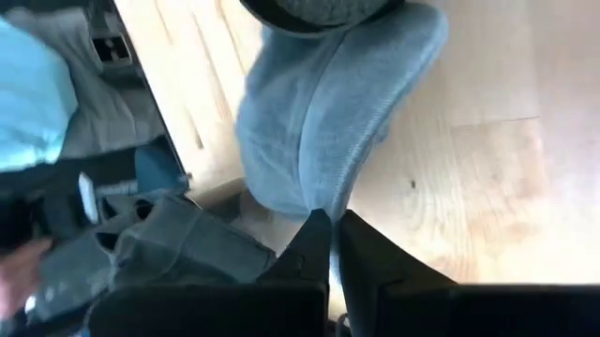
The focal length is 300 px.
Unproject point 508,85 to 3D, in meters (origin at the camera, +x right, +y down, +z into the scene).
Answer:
(0.114, -0.046, 0.163)

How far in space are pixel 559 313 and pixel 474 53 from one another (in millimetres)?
171

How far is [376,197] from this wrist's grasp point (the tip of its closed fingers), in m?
0.15

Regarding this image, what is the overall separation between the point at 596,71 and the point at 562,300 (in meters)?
0.16

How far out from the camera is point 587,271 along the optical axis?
0.17 meters

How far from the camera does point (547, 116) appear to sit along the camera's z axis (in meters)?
0.16

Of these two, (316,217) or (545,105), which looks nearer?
(316,217)

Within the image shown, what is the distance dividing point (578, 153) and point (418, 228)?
0.11 metres

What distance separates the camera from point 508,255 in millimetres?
197

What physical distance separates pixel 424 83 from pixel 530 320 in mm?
182

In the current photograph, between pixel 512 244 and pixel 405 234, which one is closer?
pixel 512 244

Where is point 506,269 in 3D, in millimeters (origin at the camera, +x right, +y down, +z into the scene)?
(139, 67, 201)

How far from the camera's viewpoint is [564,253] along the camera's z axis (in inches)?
6.90

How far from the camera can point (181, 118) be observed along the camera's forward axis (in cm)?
43.0

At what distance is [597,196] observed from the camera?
0.16m

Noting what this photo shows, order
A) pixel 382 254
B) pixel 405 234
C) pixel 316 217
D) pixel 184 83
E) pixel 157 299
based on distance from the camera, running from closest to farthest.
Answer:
pixel 157 299, pixel 382 254, pixel 316 217, pixel 405 234, pixel 184 83

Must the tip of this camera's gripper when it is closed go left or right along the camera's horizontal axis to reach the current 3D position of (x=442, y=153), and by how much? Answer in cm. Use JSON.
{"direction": "right", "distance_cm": 8.4}

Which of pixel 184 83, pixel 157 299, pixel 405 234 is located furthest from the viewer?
pixel 184 83

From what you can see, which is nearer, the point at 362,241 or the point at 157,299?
the point at 157,299

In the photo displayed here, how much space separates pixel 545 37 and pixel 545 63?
0.040ft

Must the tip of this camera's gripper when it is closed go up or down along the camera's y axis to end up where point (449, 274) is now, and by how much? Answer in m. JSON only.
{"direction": "down", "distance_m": 0.063}

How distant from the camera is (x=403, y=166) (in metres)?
0.22

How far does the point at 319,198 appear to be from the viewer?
108 millimetres

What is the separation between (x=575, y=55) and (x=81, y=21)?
568 millimetres

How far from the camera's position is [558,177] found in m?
0.16

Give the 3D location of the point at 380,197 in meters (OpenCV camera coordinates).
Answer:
(0.065, 0.023, 0.249)

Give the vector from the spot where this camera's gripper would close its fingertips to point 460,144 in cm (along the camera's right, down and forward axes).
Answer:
(9.1, -3.5, 8.2)
